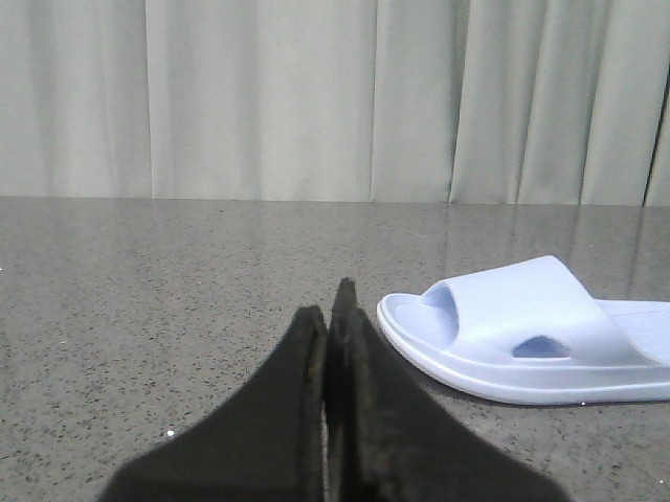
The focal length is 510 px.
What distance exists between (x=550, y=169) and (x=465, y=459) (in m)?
0.762

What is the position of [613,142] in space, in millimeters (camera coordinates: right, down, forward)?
(400, -122, 746)

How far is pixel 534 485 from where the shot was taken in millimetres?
59

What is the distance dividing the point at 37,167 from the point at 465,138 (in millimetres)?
604

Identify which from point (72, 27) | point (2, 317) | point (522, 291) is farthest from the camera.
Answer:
point (72, 27)

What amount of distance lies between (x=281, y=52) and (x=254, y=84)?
0.054 metres

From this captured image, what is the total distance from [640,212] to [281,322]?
1.945 ft

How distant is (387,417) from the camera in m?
0.074

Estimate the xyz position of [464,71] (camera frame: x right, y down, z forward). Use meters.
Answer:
(0.175, -0.213, 0.702)

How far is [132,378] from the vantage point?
308 millimetres

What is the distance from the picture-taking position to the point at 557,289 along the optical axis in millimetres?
310

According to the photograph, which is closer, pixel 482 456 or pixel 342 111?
pixel 482 456

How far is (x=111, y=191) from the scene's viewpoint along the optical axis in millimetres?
742

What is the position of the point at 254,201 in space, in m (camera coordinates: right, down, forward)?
(-0.119, -0.039, 0.754)

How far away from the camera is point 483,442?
69 mm

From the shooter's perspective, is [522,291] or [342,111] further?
[342,111]

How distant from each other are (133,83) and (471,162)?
1.576ft

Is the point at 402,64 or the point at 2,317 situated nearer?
the point at 2,317

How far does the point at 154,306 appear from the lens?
0.403 m

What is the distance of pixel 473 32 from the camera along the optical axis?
68.5cm

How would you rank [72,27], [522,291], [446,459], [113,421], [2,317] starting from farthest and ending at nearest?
[72,27]
[2,317]
[522,291]
[113,421]
[446,459]

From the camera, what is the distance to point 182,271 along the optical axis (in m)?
0.479

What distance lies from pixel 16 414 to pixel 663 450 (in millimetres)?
332
